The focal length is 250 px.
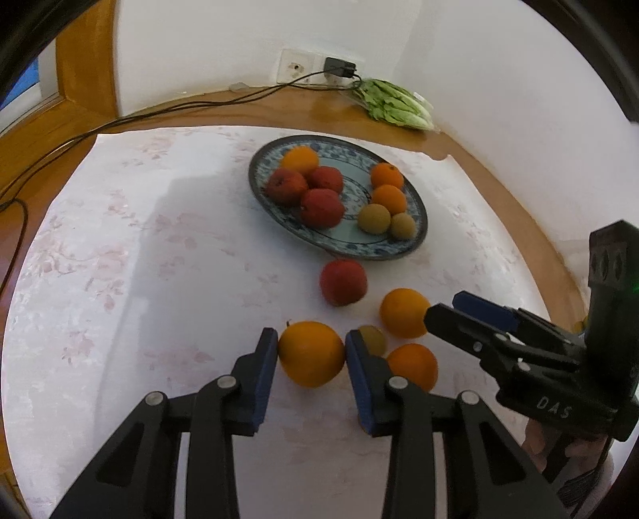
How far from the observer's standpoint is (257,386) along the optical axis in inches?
3.10

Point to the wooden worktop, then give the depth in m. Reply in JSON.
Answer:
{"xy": [279, 108], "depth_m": 0.349}

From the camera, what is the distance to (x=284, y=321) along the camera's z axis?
0.151 metres

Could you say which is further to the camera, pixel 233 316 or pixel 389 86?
pixel 389 86

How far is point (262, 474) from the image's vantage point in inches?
3.87

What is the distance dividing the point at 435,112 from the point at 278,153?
628mm

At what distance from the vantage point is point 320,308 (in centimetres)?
16.2

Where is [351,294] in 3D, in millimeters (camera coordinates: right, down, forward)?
(26, 13, 149)

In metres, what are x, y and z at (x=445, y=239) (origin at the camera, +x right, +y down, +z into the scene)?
(0.152, -0.037, 0.240)

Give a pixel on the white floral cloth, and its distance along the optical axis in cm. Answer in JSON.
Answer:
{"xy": [159, 260], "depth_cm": 14.9}

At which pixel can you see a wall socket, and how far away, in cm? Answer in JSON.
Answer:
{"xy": [297, 68], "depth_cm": 40.4}

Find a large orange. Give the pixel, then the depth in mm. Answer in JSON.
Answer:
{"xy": [311, 354], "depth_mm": 111}

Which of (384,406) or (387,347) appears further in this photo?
(387,347)

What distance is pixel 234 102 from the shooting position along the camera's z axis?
0.329 m

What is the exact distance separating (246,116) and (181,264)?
0.925 ft

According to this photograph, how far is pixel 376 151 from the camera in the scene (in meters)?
0.316

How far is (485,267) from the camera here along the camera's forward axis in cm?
23.4

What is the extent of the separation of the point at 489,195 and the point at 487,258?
255 millimetres

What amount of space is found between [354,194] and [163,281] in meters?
0.188

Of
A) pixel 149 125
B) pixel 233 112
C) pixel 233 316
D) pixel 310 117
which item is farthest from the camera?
pixel 310 117

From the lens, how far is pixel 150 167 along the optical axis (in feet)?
0.648
